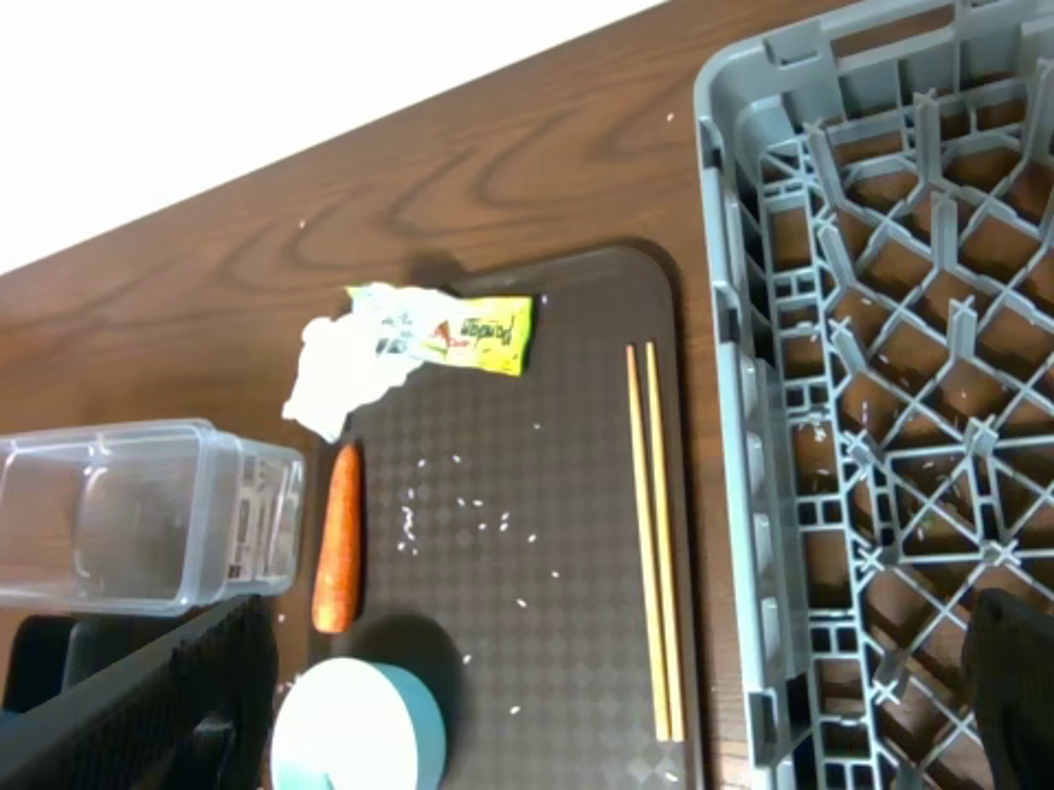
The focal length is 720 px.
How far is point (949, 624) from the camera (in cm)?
36.1
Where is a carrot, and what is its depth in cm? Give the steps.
Pixel: (337, 573)
Edge pixels: (331, 633), (354, 446)
Size in pixels = sqrt((354 - 331)^2 + (633 - 446)^2) = 188 px
Physical size ≈ 13.5 cm
Distance from the camera = focal length * physical size / size in pixels = 720 * 13.5 / 188 = 51.7 cm
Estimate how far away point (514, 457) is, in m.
0.492
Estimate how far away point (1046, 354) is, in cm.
36.4
